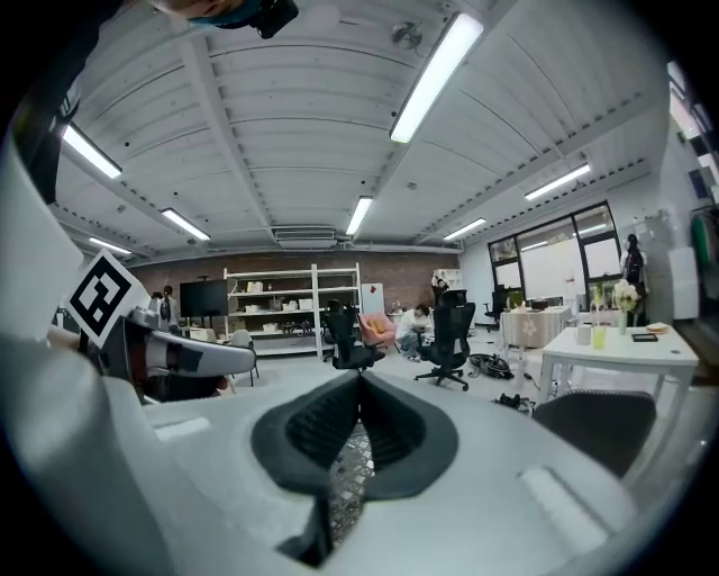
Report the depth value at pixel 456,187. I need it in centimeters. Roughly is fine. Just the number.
254
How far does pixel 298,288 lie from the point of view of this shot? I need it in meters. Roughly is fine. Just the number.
4.13
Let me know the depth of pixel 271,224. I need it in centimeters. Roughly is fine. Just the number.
330
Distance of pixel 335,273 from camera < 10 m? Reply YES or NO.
YES
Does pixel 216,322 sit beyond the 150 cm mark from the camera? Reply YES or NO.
YES
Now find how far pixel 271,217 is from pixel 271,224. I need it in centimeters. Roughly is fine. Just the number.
19
